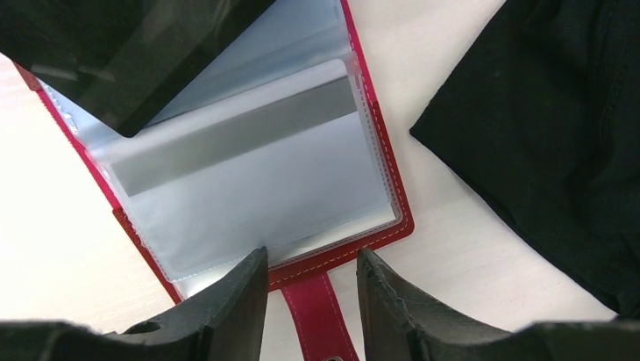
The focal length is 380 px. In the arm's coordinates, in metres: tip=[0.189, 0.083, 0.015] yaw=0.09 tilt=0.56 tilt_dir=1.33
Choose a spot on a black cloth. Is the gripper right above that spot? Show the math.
Black cloth: pixel (553, 120)
Going straight down, the gripper lands at: (311, 254)
Gap right in the picture ≈ 0.096 m
Gap up in the picture ≈ 0.050 m
Picture right, in the arm's axes = (cos(yaw), sin(yaw)) = (cos(0.09), sin(0.09)) = (0.996, 0.090)
Picture up, in the arm's axes = (-sin(yaw), cos(yaw)) = (-0.090, 0.996)
Move = gap right * picture right + gap up * picture up = 0.096 * (0.996, 0.090) + 0.050 * (-0.090, 0.996) = (0.091, 0.058) m
New position = tip + move = (0.189, 0.083) + (0.091, 0.058) = (0.280, 0.141) m
Length of the move = sqrt(0.091^2 + 0.058^2) = 0.108 m
Lined up (within 0.02 m)? 0.108 >= 0.02, so no
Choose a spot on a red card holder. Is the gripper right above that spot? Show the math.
Red card holder: pixel (334, 211)
Going straight down, the gripper lands at: (311, 254)
Gap right in the picture ≈ 0.008 m
Gap up in the picture ≈ 0.018 m
Picture right, in the arm's axes = (cos(yaw), sin(yaw)) = (cos(0.09), sin(0.09)) = (0.996, 0.090)
Picture up, in the arm's axes = (-sin(yaw), cos(yaw)) = (-0.090, 0.996)
Move = gap right * picture right + gap up * picture up = 0.008 * (0.996, 0.090) + 0.018 * (-0.090, 0.996) = (0.006, 0.019) m
New position = tip + move = (0.189, 0.083) + (0.006, 0.019) = (0.195, 0.102) m
Length of the move = sqrt(0.006^2 + 0.019^2) = 0.01992 m
Lined up (within 0.02 m)? 0.01992 < 0.02, so yes
